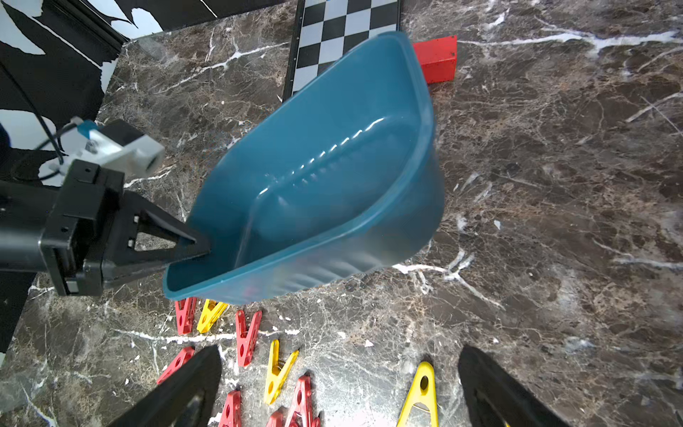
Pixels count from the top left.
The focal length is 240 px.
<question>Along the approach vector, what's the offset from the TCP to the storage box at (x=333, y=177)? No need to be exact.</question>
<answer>Roughly 174mm.</answer>
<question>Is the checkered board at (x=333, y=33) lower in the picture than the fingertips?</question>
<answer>No.</answer>
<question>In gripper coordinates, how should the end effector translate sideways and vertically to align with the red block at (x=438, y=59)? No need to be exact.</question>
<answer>The sideways and vertical offset from the gripper's axis to the red block at (x=438, y=59) is 104mm right and 116mm up.</answer>
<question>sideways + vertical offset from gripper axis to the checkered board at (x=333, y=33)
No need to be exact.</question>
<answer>It's 9mm left and 149mm up in the gripper's frame.</answer>
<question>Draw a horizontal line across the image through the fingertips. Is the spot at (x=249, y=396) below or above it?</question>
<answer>In the image, the spot at (x=249, y=396) is below the fingertips.</answer>
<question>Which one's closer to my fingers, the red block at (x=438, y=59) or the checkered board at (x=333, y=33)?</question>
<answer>The red block sits closer.</answer>
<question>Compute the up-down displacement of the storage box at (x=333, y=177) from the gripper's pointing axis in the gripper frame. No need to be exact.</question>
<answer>Move 14mm up.</answer>
